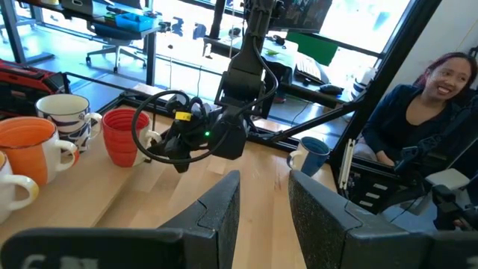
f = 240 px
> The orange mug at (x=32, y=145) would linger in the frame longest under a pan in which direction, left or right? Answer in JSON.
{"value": "left"}
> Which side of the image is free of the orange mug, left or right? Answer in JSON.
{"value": "right"}
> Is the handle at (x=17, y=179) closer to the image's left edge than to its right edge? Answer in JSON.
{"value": "yes"}
